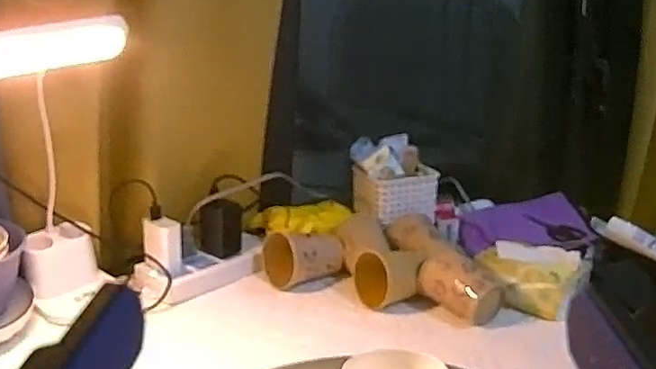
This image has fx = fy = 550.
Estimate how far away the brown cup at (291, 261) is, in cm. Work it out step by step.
Actual size ~ 10.1 cm
Edge pixels: (263, 261), (343, 261)
Apparent size = 343 - 263 = 80 px
Depth = focal length * actual size / apparent size = 550 * 10.1 / 80 = 69.4 cm
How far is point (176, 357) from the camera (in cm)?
48.4
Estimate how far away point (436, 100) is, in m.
1.105
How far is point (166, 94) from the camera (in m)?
0.623
